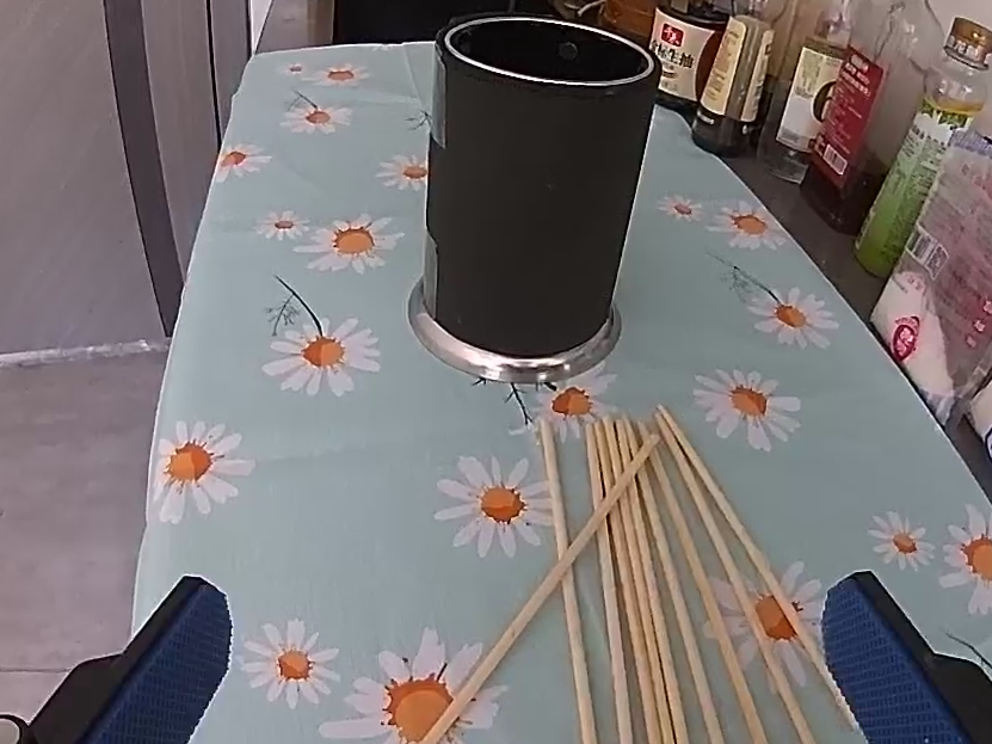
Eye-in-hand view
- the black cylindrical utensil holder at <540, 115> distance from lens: 29.7 cm
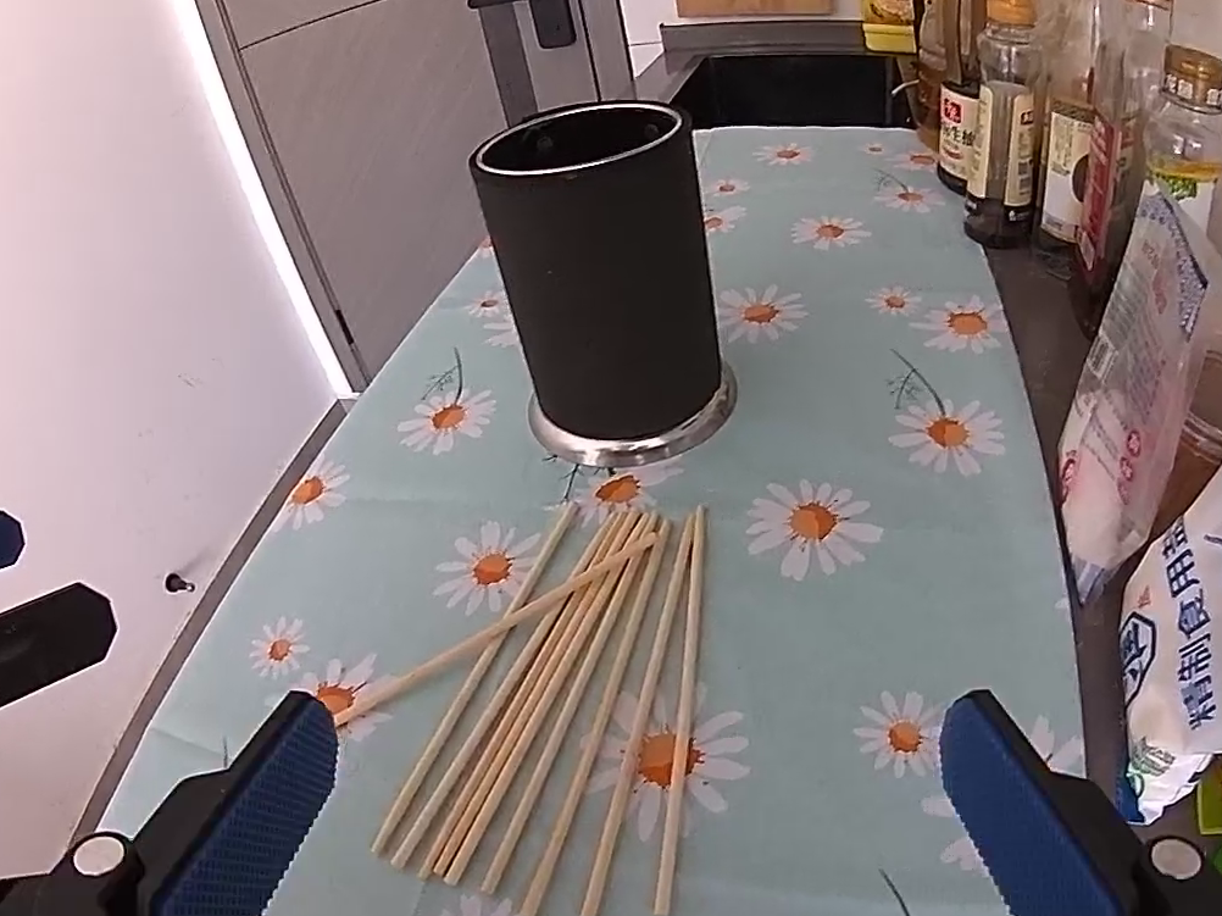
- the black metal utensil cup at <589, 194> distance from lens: 30.1 cm
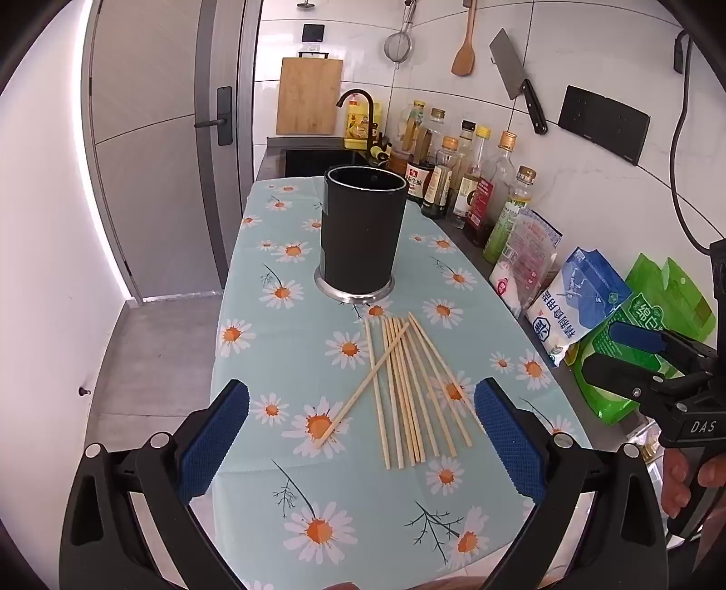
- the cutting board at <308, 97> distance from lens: 92.7 cm
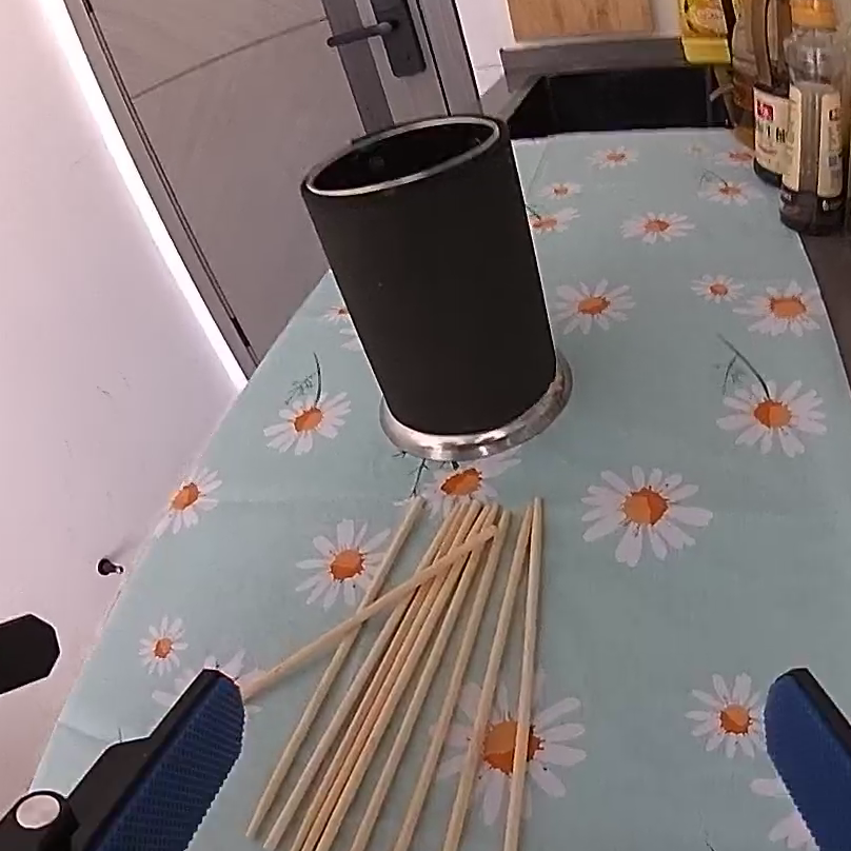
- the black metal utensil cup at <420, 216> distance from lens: 26.5 cm
